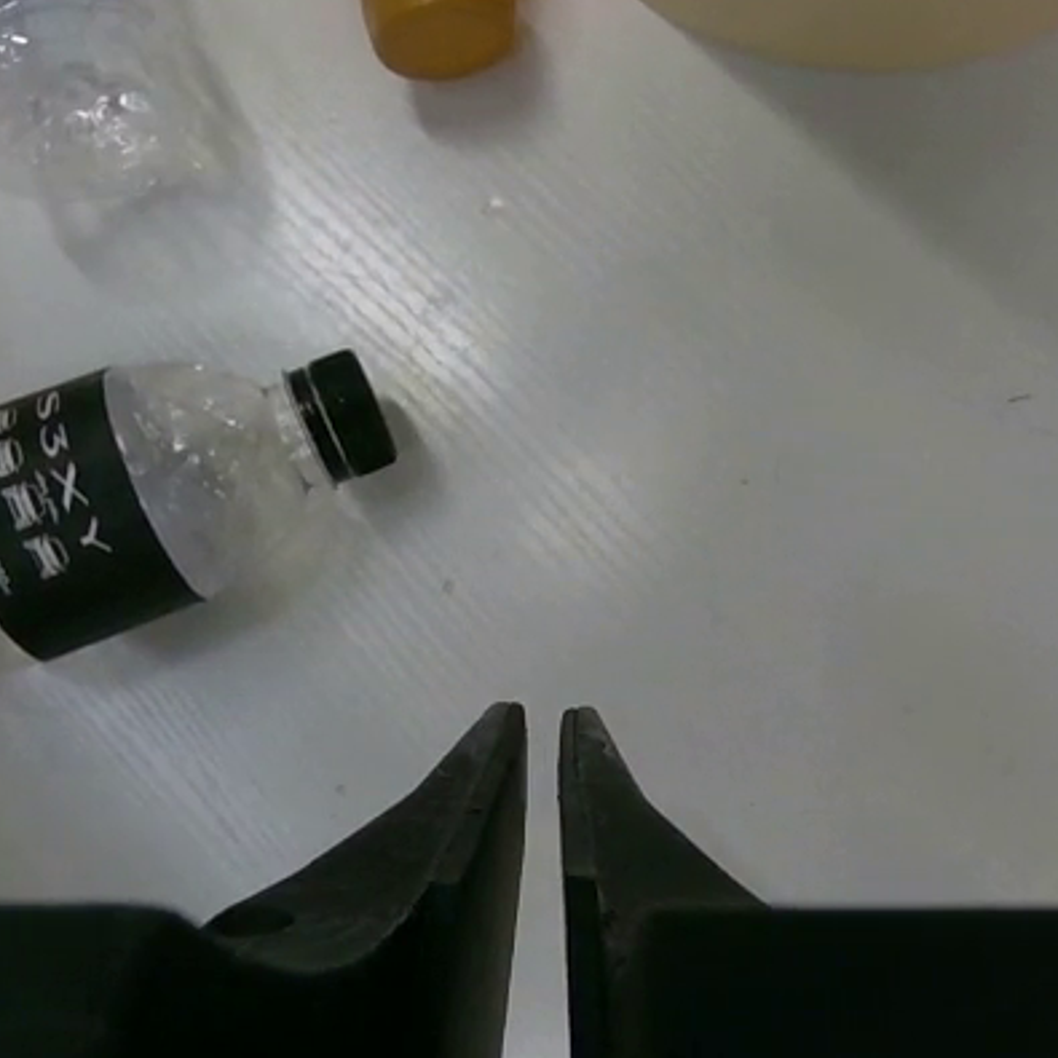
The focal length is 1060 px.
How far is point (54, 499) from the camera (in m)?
0.238
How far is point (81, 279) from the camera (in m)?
0.305
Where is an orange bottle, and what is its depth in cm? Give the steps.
Location: (440, 14)
Endpoints: (368, 20), (515, 20)
Apparent span = 515 − 368 = 147 px
Actual span ≈ 3.8 cm
Depth = focal length × actual span ÷ apparent span = 1060 × 3.8 ÷ 147 = 27.4 cm
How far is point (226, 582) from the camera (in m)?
0.267
